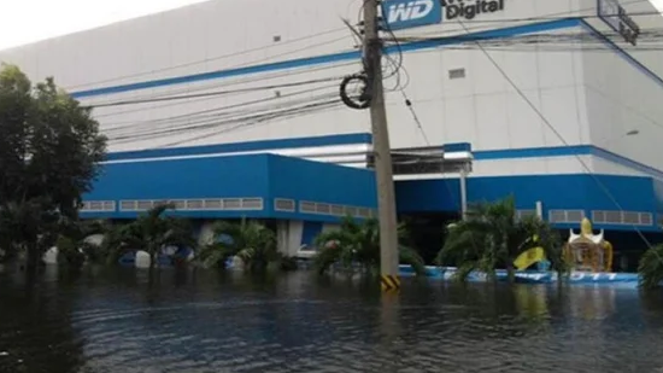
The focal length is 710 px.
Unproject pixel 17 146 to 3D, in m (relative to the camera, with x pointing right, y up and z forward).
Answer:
(-8.55, 1.08, 19.27)

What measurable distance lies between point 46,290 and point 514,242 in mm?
13201

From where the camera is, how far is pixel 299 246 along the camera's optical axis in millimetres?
32301

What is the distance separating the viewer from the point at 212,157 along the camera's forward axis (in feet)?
109

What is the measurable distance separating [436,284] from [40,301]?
1095cm

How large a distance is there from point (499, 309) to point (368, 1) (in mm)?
7726

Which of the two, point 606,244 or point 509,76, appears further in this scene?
point 509,76

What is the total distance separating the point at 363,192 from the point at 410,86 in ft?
31.4

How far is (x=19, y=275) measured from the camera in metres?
21.1

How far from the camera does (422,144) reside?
136 ft

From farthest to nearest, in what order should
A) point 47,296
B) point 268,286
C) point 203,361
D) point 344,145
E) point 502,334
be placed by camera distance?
point 344,145, point 268,286, point 47,296, point 502,334, point 203,361

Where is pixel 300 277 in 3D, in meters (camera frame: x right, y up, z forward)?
(-1.01, -2.98, 23.37)

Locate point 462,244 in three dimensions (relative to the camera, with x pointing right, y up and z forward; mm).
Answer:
(3975, -1758, 21568)

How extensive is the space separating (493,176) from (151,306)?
86.3 feet

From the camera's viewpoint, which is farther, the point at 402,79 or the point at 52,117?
the point at 402,79

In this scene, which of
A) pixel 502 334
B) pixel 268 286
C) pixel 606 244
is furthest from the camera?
pixel 606 244

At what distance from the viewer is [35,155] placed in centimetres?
1967

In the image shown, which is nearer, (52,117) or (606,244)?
(52,117)

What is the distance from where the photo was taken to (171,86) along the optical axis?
51925mm

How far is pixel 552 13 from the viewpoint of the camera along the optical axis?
37.9m

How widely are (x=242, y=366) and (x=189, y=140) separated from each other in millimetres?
44976

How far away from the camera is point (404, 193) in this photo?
37.8 m

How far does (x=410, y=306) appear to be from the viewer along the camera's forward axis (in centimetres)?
1345
